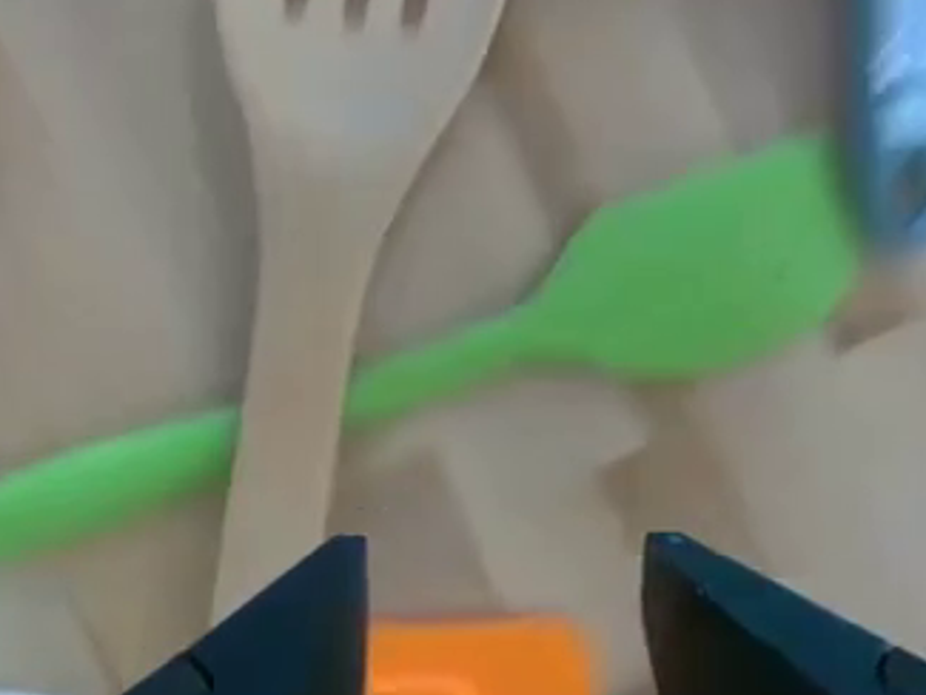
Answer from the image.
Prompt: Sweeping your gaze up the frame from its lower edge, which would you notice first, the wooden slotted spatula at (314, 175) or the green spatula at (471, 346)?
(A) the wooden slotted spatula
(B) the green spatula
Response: (B)

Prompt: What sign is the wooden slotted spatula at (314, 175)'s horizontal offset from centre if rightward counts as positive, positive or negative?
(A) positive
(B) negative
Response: (B)

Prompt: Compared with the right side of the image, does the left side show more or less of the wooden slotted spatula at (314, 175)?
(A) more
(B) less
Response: (A)

